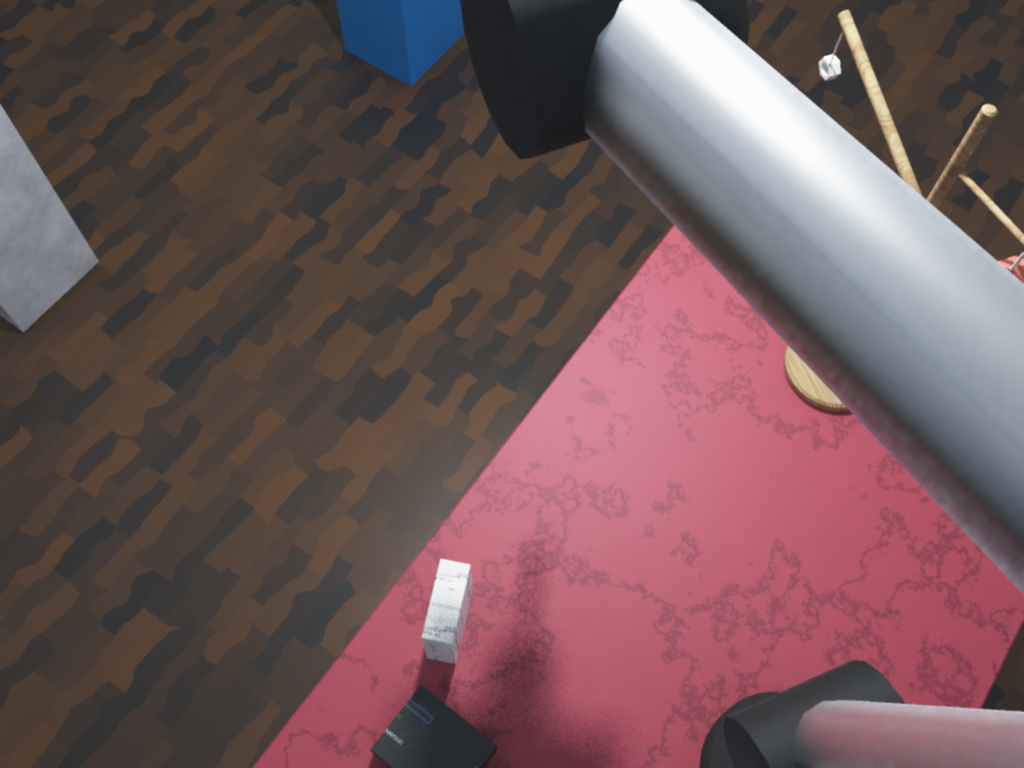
Which sits further from the lens, the nut near <828, 68> or point <114, 180>?
=> point <114, 180>
What depth would a depth sensor at the camera report for the box near <447, 611>? Give it in inches. Round it. Digits only.
=> 36
Measure how far the box near <447, 611> and the nut near <828, 68> are from each other. Give it in inches. Round it. Digits only.
=> 24
Can you tell if point <722, 731> is more than 60 inches away from the camera?
=> No
Looking at this photo, what's the depth of point <769, 281>? Give it in inches. Round it. Digits only.
=> 17
how far away is point <722, 731> from point <940, 528>
Give it in inches. Round it. Digits only.
=> 13
